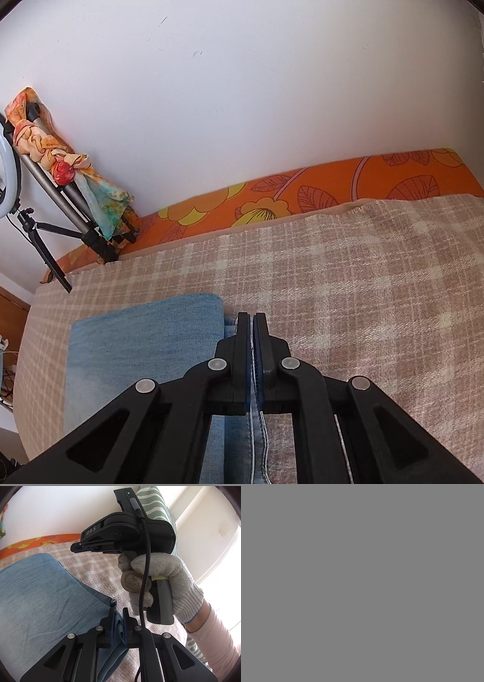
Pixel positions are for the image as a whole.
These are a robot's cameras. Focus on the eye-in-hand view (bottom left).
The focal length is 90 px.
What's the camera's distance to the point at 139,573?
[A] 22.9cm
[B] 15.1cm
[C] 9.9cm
[C]
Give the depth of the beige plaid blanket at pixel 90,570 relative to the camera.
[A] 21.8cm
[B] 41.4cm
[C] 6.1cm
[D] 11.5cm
[A]
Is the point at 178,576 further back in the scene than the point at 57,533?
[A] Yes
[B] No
[B]
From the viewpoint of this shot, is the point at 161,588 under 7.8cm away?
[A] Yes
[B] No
[B]
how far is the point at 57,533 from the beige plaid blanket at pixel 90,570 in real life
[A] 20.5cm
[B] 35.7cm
[A]
